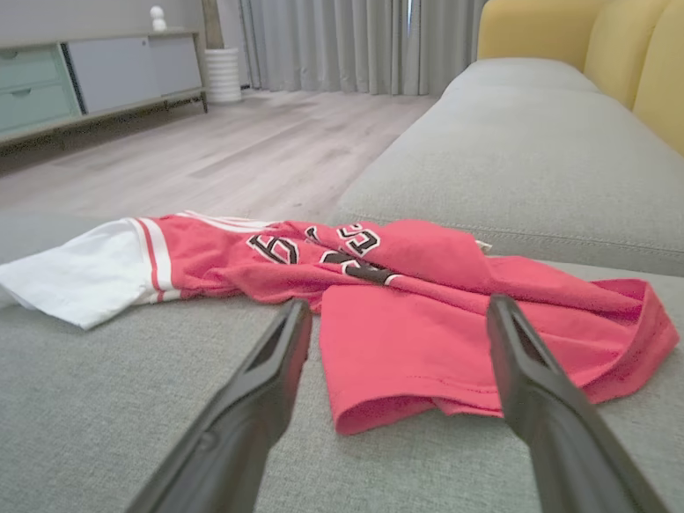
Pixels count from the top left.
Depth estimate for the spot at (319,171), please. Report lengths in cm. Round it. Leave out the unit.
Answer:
180
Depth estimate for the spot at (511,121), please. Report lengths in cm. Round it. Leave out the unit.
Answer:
83
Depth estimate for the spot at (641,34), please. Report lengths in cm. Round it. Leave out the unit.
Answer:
122
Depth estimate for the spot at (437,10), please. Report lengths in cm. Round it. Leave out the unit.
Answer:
315
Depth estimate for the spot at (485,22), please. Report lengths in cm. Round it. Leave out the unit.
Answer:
241
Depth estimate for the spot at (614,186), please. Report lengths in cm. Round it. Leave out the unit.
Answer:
53
